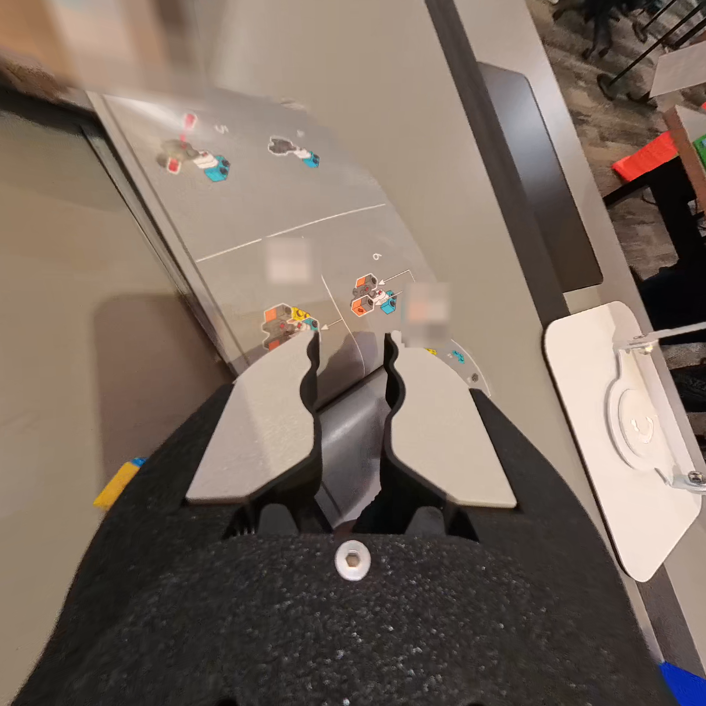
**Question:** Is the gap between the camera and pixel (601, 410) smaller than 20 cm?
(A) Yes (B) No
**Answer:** (B) No

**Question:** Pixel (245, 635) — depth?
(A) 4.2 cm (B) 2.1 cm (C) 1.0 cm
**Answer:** (A) 4.2 cm

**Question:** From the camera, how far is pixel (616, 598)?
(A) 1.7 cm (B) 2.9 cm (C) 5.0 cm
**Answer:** (C) 5.0 cm

